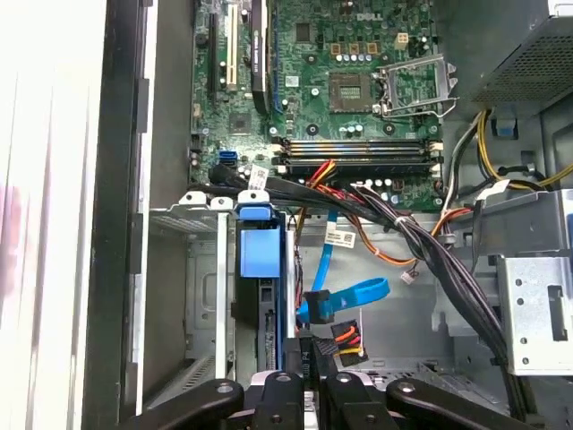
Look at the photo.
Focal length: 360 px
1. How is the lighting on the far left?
Very bright, overexposed
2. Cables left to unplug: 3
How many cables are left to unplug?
There are 3 cables left to unplug.
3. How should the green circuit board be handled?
Hold it by its edges and avoid static discharge.
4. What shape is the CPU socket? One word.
Square
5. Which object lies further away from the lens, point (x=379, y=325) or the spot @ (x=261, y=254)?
point (x=379, y=325)
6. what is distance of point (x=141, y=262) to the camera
18.4 centimeters
